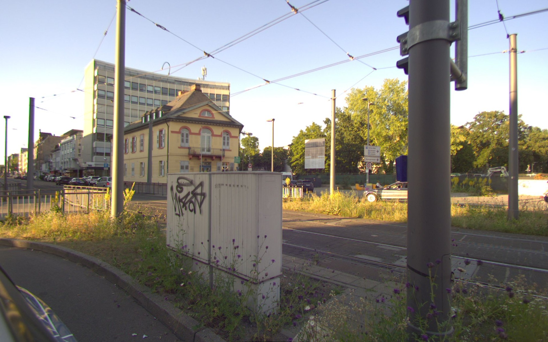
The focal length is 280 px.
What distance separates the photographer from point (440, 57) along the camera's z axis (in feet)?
6.06

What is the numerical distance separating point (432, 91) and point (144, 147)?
149 ft

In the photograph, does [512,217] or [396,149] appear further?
[396,149]

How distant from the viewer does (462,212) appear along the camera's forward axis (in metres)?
10.6

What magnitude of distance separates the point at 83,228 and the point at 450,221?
1055 cm

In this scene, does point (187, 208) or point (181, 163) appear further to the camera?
point (181, 163)

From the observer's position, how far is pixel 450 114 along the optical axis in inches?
72.5

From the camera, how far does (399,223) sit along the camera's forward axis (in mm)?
9505

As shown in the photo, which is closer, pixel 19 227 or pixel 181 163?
pixel 19 227

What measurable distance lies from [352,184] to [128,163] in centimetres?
3813

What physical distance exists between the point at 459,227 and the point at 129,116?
73636 millimetres

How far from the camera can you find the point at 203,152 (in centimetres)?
3855

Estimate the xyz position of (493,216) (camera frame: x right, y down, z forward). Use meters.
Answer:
(8.23, 1.65, 10.48)

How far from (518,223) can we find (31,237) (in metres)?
13.7

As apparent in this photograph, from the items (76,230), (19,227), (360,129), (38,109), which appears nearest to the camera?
(76,230)

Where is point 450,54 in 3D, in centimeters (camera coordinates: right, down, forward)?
(118, -73, 185)

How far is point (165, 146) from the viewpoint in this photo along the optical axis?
37197 mm

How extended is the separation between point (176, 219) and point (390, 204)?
402 inches

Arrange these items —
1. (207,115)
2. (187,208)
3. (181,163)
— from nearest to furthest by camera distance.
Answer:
(187,208) < (181,163) < (207,115)

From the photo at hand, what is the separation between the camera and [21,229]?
7.47 metres

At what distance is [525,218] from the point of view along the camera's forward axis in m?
9.46

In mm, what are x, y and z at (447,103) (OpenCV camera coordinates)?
(1129, -413, 1811)

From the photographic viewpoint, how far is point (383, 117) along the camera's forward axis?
53218 mm
